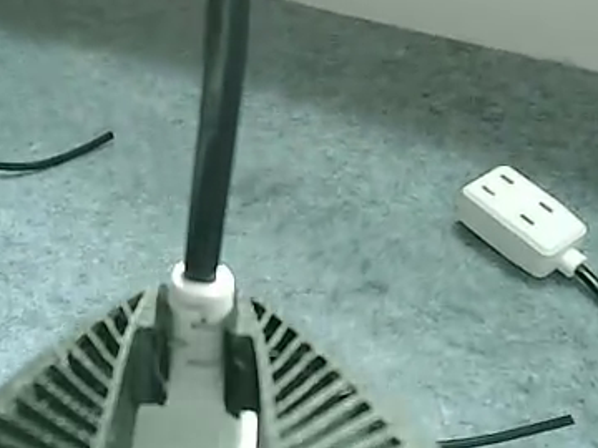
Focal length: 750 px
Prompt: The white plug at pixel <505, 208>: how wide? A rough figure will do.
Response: 3 cm

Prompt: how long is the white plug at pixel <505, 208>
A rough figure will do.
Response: 6 cm

